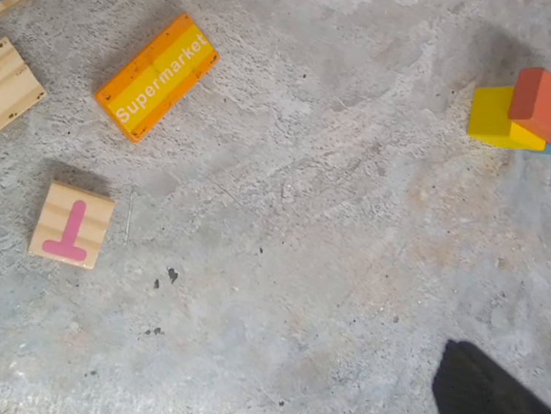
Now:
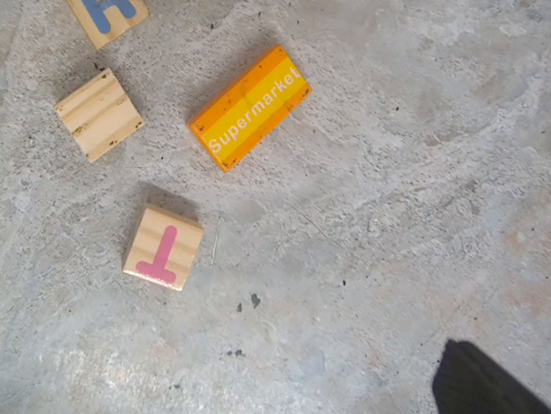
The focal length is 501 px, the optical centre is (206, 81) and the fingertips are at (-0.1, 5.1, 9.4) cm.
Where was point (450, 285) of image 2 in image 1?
[362, 245]
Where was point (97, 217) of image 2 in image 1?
out of view
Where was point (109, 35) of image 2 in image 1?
[5, 2]
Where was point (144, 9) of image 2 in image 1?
out of view
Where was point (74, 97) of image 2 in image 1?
out of view
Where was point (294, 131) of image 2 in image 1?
[205, 101]
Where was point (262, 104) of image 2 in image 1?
[170, 71]
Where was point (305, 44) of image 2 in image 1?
[212, 14]
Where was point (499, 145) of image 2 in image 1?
[399, 108]
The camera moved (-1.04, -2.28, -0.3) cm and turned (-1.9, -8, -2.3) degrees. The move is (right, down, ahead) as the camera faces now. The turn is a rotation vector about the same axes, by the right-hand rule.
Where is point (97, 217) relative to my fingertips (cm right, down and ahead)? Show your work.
Same point in image 1: out of view, so can't triangulate
Depth ≈ 24.2 cm
Right of the camera ≈ -5.2 cm
Down from the camera ≈ 6.1 cm
Offset = (right, down, depth) - fingertips = (-5.2, 6.1, 24.2) - (-0.1, 5.1, 9.4) = (-5.1, 1.0, 14.8) cm
Between the fingers? no
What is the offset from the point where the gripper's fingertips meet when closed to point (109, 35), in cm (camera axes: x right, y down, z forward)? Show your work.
Same point in image 1: (5, 2)
Lens distortion: small
Without the rotation = (5, 2) rotated by (1.9, 8, 2.3) degrees = (85, -18)
Disparity in y = -18 - 35 = -53 px
Pixels from centre = -18 - 81 = -99 px
Depth = (focal length × move down - pixels from centre × move ahead) / disparity = (501 × (-2.28) - (-99) × (-0.3)) / (-53) = (-1142.28 - 29.7) / (-53) = -1171.98 / (-53) = 22.1 cm
Right of the camera = (x - centre x) × depth / focal length = (109 - 206) × 22.1 / 501 = -4.3 cm
Down from the camera = (y - centre y) × depth / focal length = (35 - 81) × 22.1 / 501 = -2.0 cm
Offset = (right, down, depth) - fingertips = (-4.3, -2.0, 22.1) - (-0.1, 5.1, 9.4) = (-4.2, -7.1, 12.7) cm
Between the fingers? no
